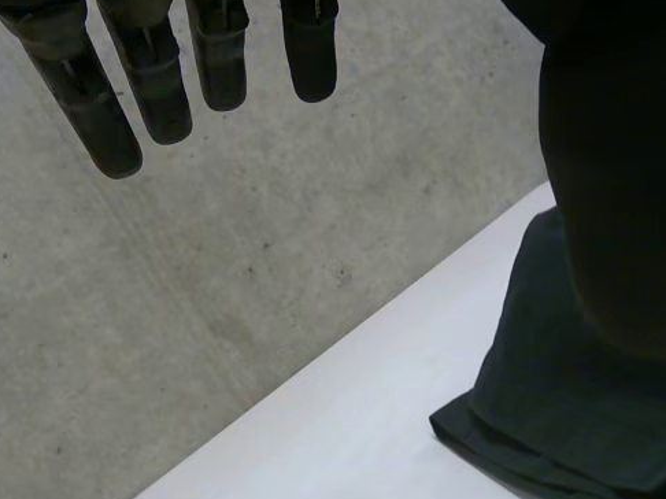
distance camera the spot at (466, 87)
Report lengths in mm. roughly 913 millimeters
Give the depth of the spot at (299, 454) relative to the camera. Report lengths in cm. roughly 48.1 centimeters
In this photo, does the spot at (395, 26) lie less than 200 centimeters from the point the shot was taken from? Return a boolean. true
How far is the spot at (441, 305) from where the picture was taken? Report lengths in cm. roughly 65.1 centimeters
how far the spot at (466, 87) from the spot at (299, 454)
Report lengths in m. roughly 0.677 meters
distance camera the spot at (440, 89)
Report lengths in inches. roughly 35.0 inches
